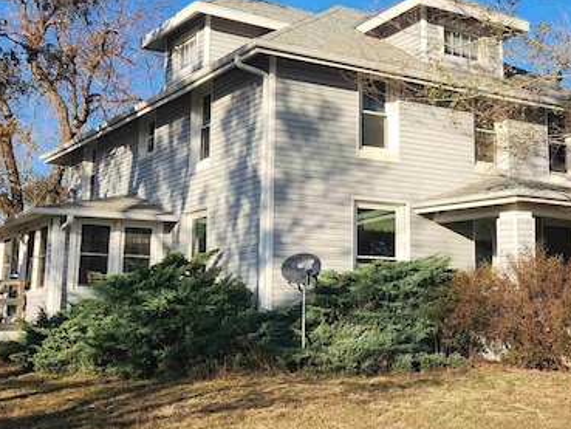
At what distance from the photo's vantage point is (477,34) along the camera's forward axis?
1534cm

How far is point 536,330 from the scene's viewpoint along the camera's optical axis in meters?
10.8

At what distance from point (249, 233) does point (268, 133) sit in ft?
5.93

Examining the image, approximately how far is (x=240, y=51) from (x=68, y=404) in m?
6.39

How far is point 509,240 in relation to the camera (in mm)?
12782

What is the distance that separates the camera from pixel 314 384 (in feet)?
32.8

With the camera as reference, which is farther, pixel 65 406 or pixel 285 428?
pixel 65 406

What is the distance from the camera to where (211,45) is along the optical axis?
52.2 ft

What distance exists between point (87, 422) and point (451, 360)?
561 centimetres

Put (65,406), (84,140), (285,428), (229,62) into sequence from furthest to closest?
(84,140) → (229,62) → (65,406) → (285,428)

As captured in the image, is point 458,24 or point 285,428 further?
point 458,24

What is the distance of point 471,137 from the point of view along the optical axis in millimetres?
15136

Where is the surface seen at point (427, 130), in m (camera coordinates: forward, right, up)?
(14.44, 2.81, 1.65)

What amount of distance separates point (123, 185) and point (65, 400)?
9903mm

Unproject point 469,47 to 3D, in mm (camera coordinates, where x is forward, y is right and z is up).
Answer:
(15440, 3934, 3573)

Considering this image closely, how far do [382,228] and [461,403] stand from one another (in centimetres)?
593

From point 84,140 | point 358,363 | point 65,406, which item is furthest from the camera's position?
point 84,140

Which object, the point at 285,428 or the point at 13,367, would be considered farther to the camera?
the point at 13,367

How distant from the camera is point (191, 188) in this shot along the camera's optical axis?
1559 cm

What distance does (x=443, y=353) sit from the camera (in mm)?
11679

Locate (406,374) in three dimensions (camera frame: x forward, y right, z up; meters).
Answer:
(10.88, 1.77, -2.32)

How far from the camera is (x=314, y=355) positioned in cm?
1111

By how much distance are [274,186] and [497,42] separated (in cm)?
439
